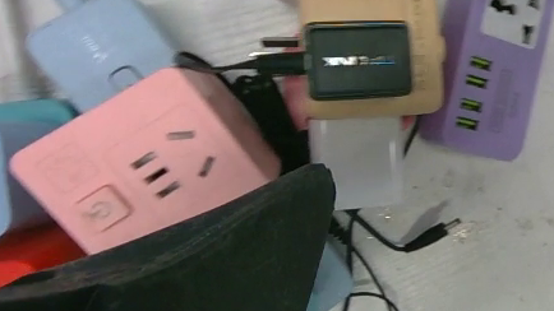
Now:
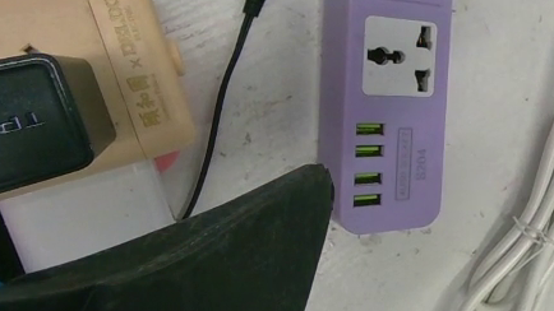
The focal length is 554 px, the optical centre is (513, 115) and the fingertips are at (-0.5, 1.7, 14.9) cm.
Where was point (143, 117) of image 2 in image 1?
[417, 83]
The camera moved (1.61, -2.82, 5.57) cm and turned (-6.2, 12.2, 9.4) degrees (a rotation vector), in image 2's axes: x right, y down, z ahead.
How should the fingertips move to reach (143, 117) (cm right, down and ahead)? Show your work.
Match in image 1: (417, 83)
Lens distortion: small
Corrected for the turn = (417, 83) rotated by (6.2, -12.2, -9.4) degrees = (278, 46)
Parallax in x = 278 - 143 = 135 px
Pixels from centre = 278 - 513 = -235 px
Depth = (focal length × move right - pixels from centre × move ahead) / parallax = (554 × 1.61 - (-235) × 5.57) / 135 = (891.94 - (-1308.95)) / 135 = 2200.89 / 135 = 16.3 cm
Right of the camera = (x - centre x) × depth / focal length = (143 - 513) × 16.3 / 554 = -10.9 cm
Down from the camera = (y - centre y) × depth / focal length = (117 - 115) × 16.3 / 554 = 0.1 cm
From the fingertips = (right, down, depth) - fingertips = (-10.9, 0.1, 16.3) - (-0.5, 1.7, 14.9) = (-10.4, -1.6, 1.4) cm
Between the fingers? no
